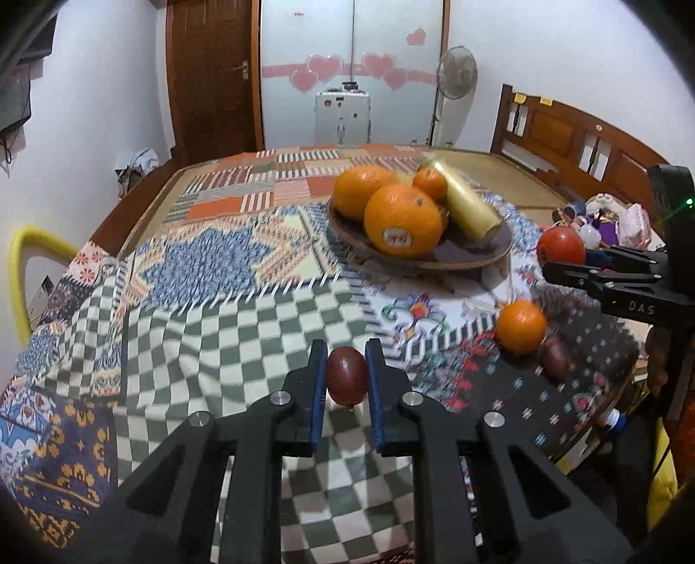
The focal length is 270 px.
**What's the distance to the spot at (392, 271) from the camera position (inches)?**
Approx. 8.9 in

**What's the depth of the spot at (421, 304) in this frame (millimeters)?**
Approx. 196 mm

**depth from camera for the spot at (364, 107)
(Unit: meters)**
Approx. 1.477 m

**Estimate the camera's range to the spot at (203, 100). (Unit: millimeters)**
Approx. 1837 mm

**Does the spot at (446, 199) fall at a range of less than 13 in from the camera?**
Yep

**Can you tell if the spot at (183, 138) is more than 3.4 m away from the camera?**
Nope

